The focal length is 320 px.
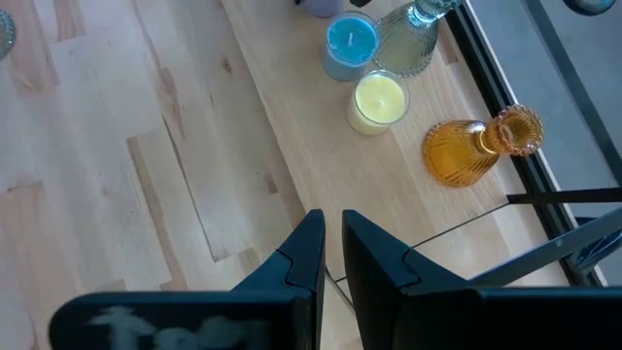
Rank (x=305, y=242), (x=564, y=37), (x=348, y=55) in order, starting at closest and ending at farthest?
1. (x=305, y=242)
2. (x=348, y=55)
3. (x=564, y=37)

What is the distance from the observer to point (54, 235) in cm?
31.2

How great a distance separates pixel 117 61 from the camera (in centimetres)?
34.4

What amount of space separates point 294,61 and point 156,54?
16.0 cm

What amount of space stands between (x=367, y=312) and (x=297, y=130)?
0.792 feet

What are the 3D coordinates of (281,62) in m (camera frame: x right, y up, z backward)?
(-0.028, 0.109, -0.315)

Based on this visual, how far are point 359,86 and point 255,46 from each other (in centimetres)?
11.6

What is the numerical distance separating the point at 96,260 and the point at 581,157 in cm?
172.6

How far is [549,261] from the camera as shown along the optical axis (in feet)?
0.560

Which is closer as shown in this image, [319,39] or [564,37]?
[319,39]

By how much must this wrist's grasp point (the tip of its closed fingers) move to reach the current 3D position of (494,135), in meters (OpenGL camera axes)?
(0.132, 0.047, -0.133)

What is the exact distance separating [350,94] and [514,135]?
14.9 cm

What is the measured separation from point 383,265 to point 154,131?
1.088 feet

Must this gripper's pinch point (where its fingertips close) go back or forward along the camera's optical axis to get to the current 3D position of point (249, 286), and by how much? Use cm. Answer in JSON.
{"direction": "back", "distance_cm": 4.9}

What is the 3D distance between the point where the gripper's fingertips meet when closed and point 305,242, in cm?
3.2

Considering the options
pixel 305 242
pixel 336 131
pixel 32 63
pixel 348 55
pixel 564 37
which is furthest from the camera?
pixel 564 37

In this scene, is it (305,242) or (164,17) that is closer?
(305,242)

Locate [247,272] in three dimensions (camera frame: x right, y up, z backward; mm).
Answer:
(-64, -103, -325)

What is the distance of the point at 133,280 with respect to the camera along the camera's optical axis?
0.313 metres

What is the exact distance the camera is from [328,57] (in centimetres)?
29.6

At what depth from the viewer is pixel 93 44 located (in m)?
0.344

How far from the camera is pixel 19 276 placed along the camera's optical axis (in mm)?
303

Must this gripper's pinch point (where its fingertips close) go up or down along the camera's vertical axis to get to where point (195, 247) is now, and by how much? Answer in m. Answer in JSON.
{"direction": "down", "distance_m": 0.059}

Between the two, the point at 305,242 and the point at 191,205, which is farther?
the point at 191,205

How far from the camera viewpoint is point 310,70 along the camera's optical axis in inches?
12.49

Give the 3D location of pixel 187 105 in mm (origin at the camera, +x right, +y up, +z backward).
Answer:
(-134, 73, -345)

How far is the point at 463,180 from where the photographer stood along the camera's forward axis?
0.303 metres
